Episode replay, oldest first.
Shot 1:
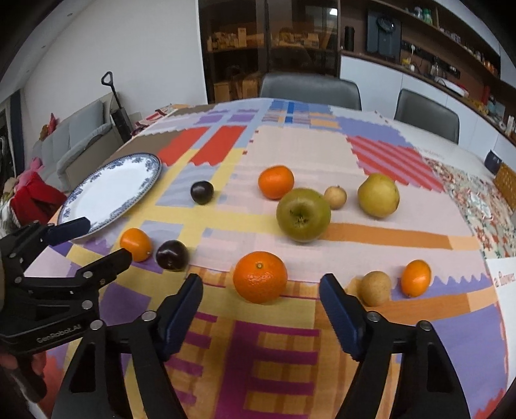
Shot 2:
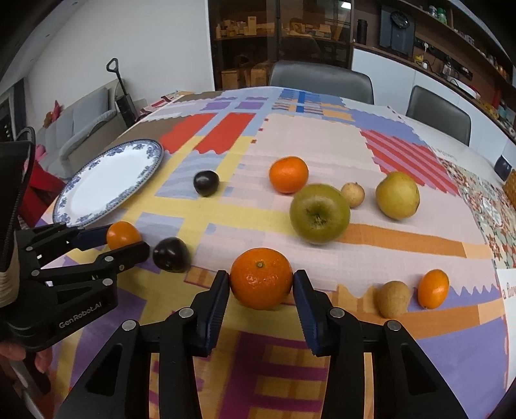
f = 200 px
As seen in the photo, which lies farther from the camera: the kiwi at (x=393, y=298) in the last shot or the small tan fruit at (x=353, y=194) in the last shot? small tan fruit
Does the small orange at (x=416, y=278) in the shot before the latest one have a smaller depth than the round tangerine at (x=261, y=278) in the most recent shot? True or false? False.
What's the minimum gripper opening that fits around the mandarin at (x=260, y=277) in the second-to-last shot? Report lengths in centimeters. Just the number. 4.0
